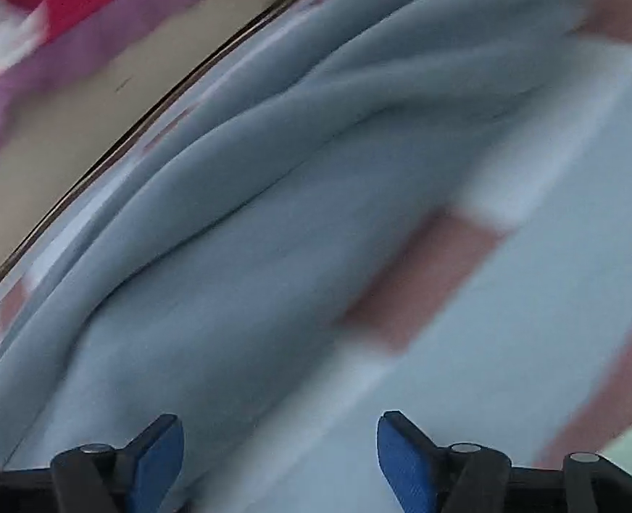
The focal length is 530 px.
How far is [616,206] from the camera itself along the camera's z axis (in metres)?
0.185

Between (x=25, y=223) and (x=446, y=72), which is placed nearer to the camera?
(x=446, y=72)

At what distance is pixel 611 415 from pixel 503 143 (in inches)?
5.37

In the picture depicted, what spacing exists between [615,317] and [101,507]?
6.30 inches

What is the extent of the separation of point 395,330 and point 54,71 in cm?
35.9

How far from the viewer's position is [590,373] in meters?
0.152

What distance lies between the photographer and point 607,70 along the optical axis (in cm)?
23.2

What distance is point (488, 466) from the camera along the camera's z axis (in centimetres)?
8.6

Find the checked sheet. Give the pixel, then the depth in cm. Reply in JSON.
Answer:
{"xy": [613, 206], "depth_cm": 18.5}

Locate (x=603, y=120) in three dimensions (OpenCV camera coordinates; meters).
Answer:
(0.129, -0.063, 0.214)

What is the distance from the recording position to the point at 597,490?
7.8 centimetres

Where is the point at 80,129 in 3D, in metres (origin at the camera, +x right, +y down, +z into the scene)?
(-0.213, -0.120, 0.455)

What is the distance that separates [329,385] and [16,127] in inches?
15.11

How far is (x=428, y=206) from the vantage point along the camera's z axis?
22.3cm

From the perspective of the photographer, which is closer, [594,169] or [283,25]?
[594,169]

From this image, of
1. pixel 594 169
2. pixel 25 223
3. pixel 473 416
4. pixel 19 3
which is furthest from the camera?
pixel 25 223

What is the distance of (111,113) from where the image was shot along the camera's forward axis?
469mm

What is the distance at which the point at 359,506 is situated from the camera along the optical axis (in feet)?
0.532
